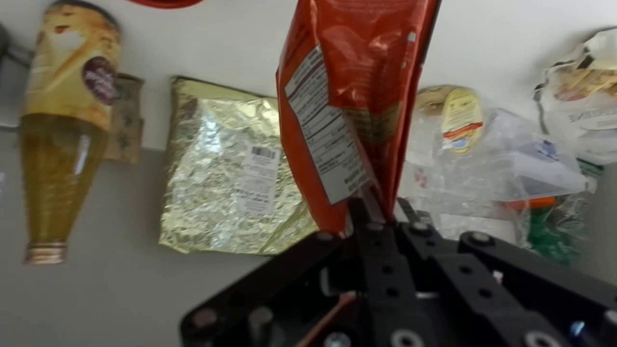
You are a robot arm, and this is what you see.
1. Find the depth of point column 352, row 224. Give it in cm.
15.1 cm
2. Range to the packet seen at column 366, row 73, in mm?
160 mm
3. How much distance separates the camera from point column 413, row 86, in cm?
14.9 cm
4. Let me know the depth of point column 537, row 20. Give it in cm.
40.6 cm
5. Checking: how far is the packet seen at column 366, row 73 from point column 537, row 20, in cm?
36.6 cm
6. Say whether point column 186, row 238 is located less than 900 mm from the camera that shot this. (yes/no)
Yes
